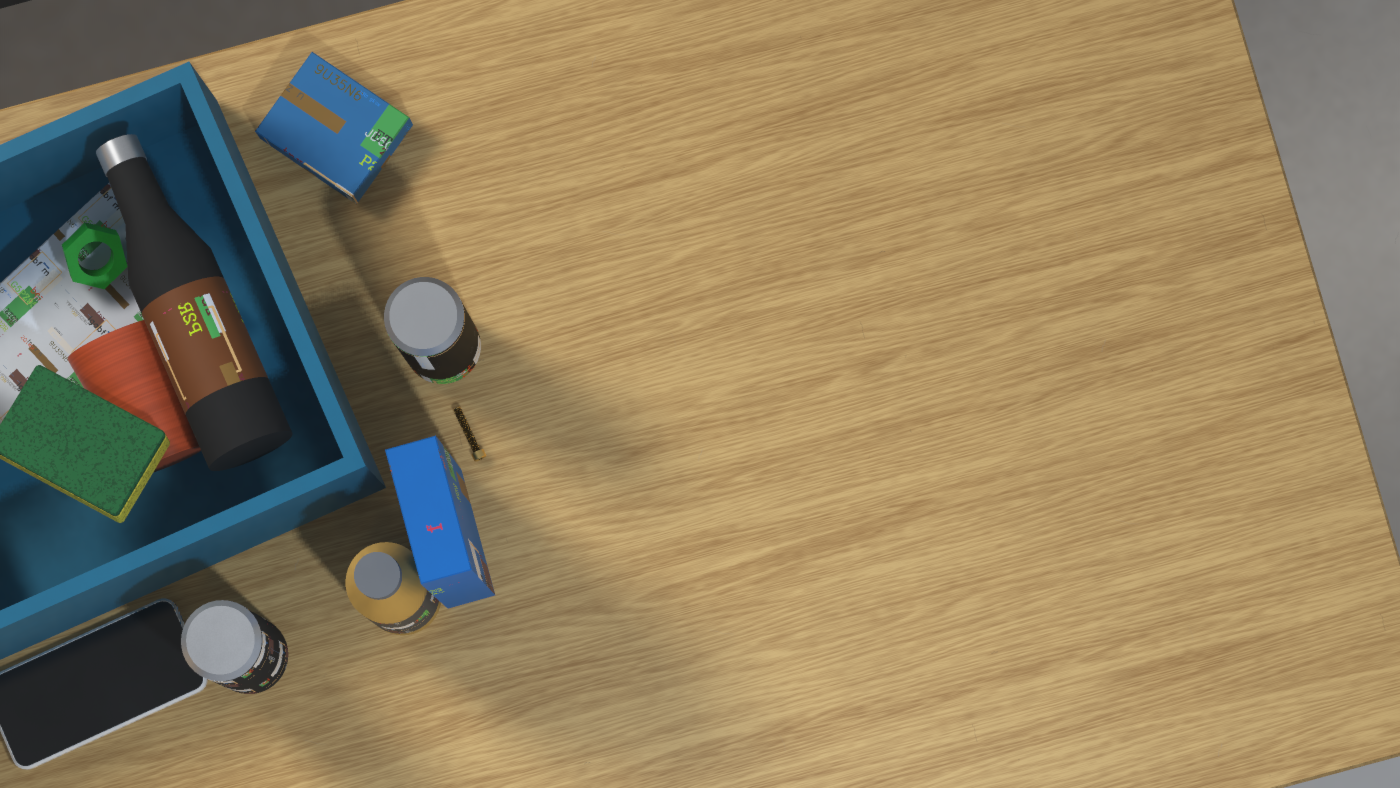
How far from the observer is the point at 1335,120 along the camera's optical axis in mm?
3351

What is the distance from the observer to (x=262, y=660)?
254.4cm

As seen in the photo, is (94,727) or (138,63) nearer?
(94,727)

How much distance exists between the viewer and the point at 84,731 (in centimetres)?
264.1

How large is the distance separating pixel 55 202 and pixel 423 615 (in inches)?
15.77

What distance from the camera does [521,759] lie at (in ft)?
8.650

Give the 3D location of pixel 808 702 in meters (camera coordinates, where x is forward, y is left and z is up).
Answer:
(2.636, -0.074, -0.210)

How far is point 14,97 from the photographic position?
339.3cm

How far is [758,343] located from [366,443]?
27.9 centimetres

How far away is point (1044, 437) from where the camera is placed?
265.6cm

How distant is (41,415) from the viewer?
256.9 cm

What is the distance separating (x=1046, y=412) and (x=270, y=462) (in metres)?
0.536

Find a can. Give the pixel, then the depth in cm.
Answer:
(234, 647), 251.9 cm

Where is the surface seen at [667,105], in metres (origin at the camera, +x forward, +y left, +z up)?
(2.699, 0.023, 0.201)

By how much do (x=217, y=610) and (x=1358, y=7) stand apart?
131.4cm

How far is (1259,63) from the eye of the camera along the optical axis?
3.361 m

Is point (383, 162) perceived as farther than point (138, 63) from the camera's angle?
No

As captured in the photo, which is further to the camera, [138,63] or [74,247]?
[138,63]
